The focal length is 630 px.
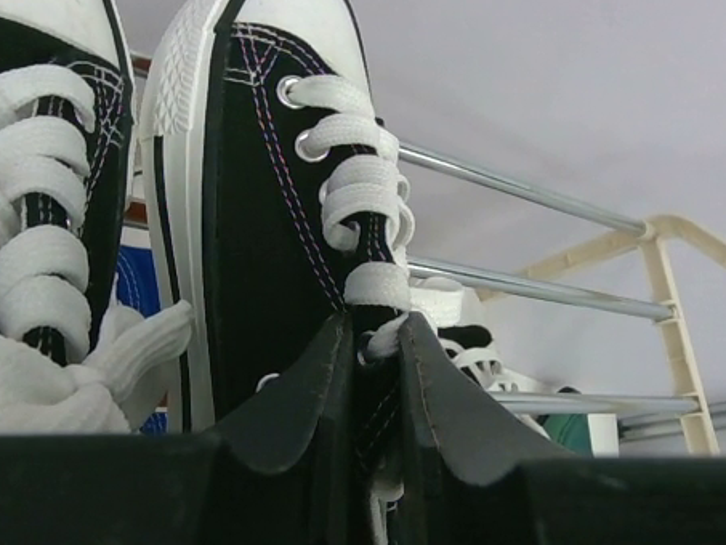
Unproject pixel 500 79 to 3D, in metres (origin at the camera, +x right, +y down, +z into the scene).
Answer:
(0.086, -0.120, 0.383)

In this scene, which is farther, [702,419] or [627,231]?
[627,231]

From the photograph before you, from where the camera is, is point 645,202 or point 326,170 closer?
point 326,170

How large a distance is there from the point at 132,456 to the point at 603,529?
2.5 cm

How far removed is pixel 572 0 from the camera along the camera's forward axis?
0.329 metres

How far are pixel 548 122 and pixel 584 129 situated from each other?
25 millimetres

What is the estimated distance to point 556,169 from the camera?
17.90 inches

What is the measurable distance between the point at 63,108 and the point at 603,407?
0.298 m

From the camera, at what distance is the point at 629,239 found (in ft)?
1.394

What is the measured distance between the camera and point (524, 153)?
17.36 inches

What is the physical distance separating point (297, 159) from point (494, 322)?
1.912 feet

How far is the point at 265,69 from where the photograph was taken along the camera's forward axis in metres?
0.160

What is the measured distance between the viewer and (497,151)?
44.1 cm

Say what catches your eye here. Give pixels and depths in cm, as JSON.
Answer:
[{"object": "black-with-white sneaker", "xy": [260, 167], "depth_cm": 15.4}]

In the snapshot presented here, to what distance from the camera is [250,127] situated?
0.512ft

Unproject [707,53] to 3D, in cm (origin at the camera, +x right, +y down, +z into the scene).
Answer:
(19.9, -12.6, 35.1)

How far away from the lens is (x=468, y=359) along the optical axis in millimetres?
405
